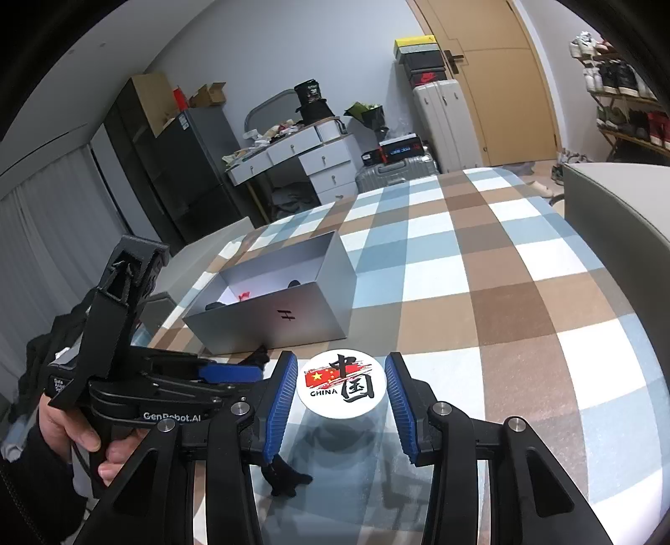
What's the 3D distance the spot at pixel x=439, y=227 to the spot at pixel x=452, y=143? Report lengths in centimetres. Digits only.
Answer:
134.1
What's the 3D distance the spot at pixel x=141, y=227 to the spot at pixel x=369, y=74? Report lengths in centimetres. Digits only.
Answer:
287.9
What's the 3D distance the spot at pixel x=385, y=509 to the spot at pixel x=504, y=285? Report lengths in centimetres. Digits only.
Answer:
19.8
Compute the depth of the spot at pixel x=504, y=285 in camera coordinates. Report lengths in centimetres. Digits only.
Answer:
19.8
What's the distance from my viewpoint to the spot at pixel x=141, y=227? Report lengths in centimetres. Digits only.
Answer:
231.5
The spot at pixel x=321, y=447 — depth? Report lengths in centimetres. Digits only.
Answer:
15.0
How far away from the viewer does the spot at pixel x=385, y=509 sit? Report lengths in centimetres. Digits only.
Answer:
10.3
